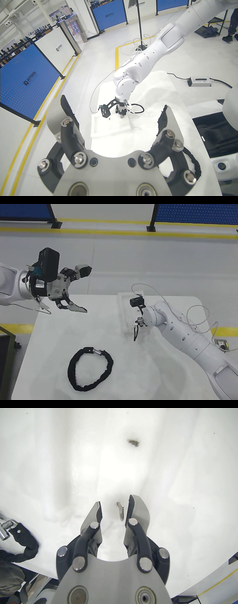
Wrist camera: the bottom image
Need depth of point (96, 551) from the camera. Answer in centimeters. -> Depth: 8.2cm.
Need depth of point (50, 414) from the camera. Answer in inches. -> Depth: 4.0in.
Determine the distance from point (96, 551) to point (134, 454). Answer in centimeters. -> About 12.7cm apart.
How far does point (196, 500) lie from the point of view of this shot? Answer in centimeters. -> Close to 15.7cm.
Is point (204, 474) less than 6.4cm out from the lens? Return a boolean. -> false
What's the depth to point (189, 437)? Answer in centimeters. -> That's 11.6cm.
